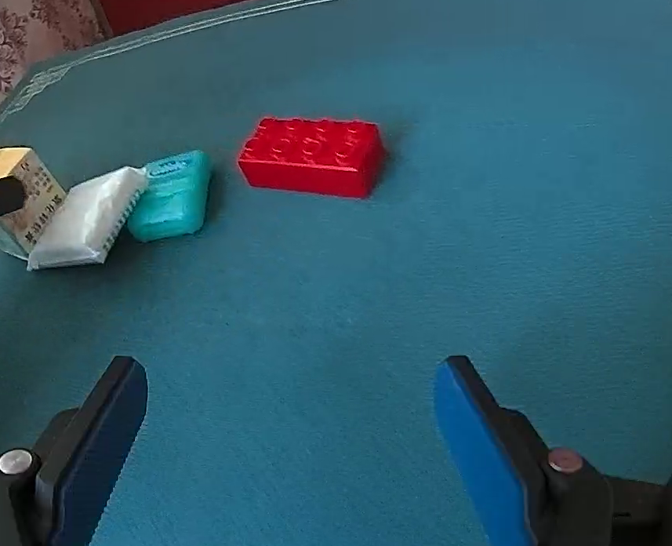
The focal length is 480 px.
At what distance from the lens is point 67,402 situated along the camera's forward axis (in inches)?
6.99

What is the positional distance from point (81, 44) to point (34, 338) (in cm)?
97.6

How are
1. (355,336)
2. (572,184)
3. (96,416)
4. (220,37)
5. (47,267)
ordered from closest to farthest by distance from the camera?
(96,416)
(355,336)
(572,184)
(47,267)
(220,37)

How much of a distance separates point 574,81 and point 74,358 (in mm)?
297

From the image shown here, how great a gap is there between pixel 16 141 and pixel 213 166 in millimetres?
257

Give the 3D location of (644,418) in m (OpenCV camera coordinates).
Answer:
(0.100, 0.048, 0.128)

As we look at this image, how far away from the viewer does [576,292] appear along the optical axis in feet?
0.535

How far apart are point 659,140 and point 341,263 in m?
0.174

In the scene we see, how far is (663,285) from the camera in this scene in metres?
0.154

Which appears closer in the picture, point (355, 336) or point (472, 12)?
point (355, 336)

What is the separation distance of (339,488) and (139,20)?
1172 millimetres

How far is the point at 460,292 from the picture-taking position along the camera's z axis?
0.573 ft

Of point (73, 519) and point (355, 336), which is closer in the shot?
point (73, 519)

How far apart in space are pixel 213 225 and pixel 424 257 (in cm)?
10.2

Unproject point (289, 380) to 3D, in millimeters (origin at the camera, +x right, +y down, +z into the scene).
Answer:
(-16, 38, 167)

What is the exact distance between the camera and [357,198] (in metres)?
0.216

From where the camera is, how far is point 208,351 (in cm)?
18.2

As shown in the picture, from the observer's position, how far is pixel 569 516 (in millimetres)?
63

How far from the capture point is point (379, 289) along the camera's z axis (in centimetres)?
18.3

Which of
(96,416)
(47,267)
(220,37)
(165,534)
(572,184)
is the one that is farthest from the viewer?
(220,37)

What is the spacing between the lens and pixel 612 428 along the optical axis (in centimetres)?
13.0

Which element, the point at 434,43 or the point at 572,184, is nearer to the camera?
the point at 572,184

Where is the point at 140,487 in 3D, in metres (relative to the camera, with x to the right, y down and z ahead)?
(-0.067, 0.078, 0.150)
